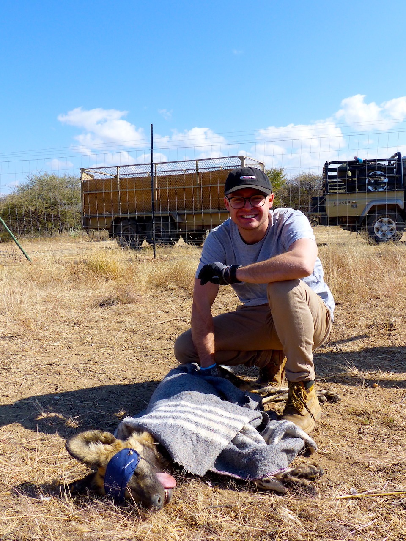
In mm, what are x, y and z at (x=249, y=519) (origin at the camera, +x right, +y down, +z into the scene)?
(165, 889, 1519)

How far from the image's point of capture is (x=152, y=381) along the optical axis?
2932 mm

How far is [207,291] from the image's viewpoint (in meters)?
2.51

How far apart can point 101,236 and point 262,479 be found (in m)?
12.1

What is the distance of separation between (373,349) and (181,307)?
2.17 metres

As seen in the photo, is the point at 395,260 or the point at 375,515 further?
the point at 395,260

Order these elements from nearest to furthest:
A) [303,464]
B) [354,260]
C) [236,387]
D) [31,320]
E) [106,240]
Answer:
1. [303,464]
2. [236,387]
3. [31,320]
4. [354,260]
5. [106,240]

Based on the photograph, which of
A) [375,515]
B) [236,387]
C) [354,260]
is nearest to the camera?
[375,515]

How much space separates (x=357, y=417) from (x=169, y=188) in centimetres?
888

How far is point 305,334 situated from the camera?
2197mm

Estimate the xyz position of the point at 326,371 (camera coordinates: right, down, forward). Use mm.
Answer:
(861, 705, 2971)

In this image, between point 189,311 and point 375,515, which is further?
point 189,311

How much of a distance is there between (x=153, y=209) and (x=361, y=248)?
12.3 ft

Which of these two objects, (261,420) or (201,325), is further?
(201,325)

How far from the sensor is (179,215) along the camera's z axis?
10961 mm

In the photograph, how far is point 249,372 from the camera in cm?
310

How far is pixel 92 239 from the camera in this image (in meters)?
14.1

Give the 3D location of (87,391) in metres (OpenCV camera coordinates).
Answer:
(-0.75, 0.79, 2.77)

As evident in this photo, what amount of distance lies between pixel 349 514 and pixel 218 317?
147 cm

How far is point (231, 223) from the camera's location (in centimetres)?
269

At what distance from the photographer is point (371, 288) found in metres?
4.85

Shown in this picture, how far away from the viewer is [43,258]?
7773mm

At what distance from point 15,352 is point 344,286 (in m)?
3.54
